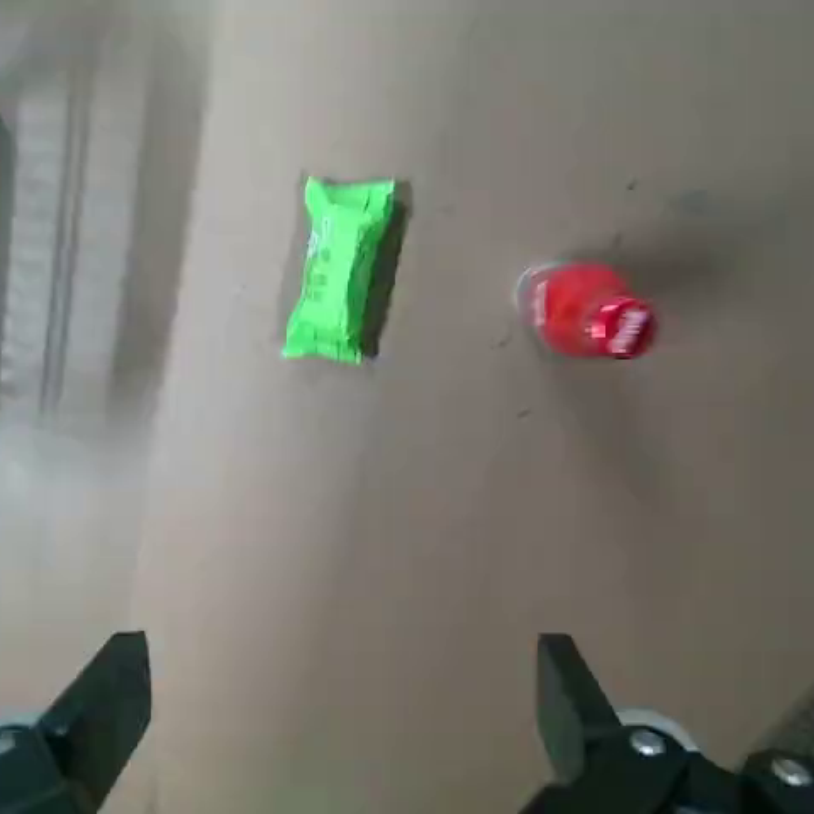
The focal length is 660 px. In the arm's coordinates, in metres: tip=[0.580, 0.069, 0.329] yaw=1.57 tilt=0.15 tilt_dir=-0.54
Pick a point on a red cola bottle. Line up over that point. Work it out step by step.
Red cola bottle: at (594, 312)
Where the gripper would land: (408, 374)
Error right in the image ≈ 0.091 m
Error up in the image ≈ 0.060 m
Image right, in the arm's axes = (cos(yaw), sin(yaw)) = (cos(1.57), sin(1.57)) = (0.001, 1.000)
Image up, in the arm's axes = (-sin(yaw), cos(yaw)) = (-1.000, 0.001)
Move = error right * image right + error up * image up = 0.091 * (0.001, 1.000) + 0.060 * (-1.000, 0.001) = (-0.060, 0.091) m
New position = tip + move = (0.580, 0.069) + (-0.060, 0.091) = (0.520, 0.160) m
Length of the move = sqrt((-0.060)^2 + 0.091^2) = 0.109 m
Lined up to begin with (within 0.02 m)? 0.109 >= 0.02, so no
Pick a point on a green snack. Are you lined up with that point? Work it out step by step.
Green snack: at (343, 267)
Where the gripper would land: (408, 374)
Error right in the image ≈ -0.041 m
Error up in the image ≈ 0.078 m
Image right, in the arm's axes = (cos(yaw), sin(yaw)) = (cos(1.57), sin(1.57)) = (0.001, 1.000)
Image up, in the arm's axes = (-sin(yaw), cos(yaw)) = (-1.000, 0.001)
Move = error right * image right + error up * image up = -0.041 * (0.001, 1.000) + 0.078 * (-1.000, 0.001) = (-0.078, -0.041) m
New position = tip + move = (0.580, 0.069) + (-0.078, -0.041) = (0.502, 0.028) m
Length of the move = sqrt((-0.078)^2 + (-0.041)^2) = 0.088 m
Lined up (within 0.02 m)? 0.088 >= 0.02, so no
